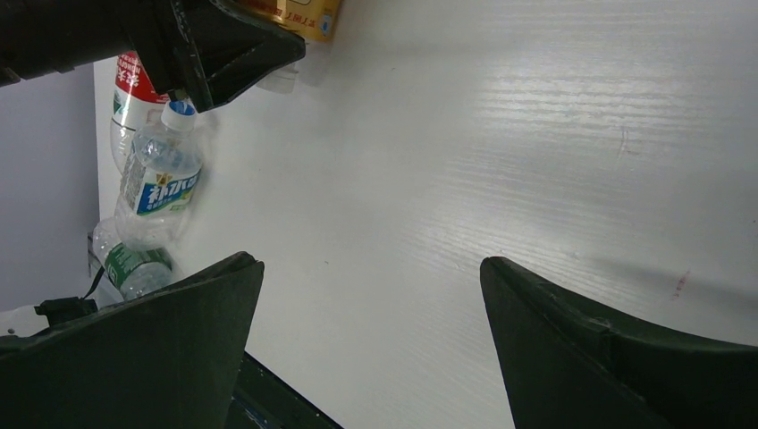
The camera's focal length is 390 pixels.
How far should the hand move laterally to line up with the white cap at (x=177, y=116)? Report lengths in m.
left 0.197 meters

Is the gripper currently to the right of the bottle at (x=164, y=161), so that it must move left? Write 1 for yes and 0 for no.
1

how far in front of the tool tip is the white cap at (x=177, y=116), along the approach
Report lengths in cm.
around 23.7 centimeters

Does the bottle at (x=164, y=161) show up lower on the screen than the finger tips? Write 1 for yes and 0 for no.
0

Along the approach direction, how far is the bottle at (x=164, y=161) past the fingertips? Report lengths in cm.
around 21.3 centimeters

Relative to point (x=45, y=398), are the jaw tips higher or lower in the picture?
higher

